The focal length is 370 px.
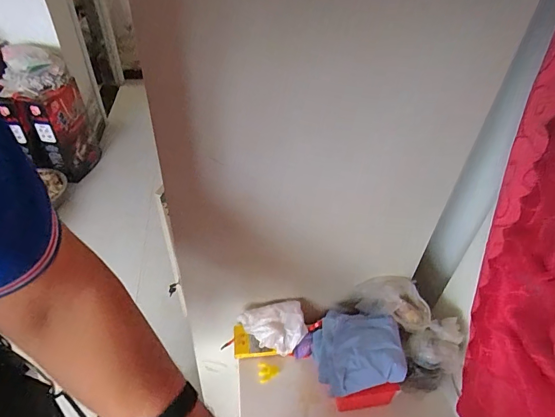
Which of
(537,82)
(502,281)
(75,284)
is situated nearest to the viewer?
(75,284)

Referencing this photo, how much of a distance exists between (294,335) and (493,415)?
0.305 m

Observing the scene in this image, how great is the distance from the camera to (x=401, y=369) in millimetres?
552

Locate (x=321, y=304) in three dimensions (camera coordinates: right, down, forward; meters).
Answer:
(0.080, 0.175, 0.672)

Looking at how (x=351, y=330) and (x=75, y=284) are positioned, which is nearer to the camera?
(x=75, y=284)

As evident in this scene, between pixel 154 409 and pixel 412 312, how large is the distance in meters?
0.447

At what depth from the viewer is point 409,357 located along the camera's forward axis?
2.005 feet

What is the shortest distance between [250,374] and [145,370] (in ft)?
1.096

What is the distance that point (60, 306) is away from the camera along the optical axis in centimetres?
29.7

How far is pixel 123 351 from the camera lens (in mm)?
328

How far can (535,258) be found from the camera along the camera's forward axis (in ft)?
1.460

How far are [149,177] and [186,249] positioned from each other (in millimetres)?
195

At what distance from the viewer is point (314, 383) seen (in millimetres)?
619

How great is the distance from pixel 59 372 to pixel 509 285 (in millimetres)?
537

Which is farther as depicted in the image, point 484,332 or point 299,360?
point 299,360

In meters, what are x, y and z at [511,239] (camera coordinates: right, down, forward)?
(0.315, 0.042, 0.495)

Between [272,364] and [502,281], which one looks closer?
[502,281]

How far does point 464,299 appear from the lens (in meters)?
0.620

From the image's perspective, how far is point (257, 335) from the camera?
0.639 meters

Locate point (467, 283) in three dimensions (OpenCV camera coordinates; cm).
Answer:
(32.0, 12.6, 61.9)

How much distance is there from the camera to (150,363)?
34.5cm

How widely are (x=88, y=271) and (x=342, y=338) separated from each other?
0.418 meters

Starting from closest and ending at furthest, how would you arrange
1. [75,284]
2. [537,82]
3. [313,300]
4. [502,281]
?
[75,284] < [537,82] < [502,281] < [313,300]
